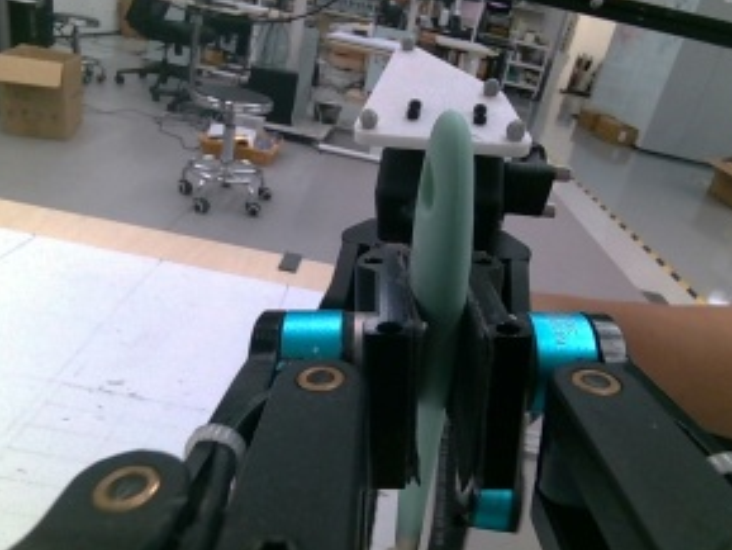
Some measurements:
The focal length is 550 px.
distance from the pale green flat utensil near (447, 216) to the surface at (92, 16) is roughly 4.23m
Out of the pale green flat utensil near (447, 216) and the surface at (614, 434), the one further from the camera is the pale green flat utensil near (447, 216).
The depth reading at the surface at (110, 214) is 2.04m.
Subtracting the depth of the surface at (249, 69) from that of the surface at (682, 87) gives 1.09m.
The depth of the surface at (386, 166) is 0.18m.
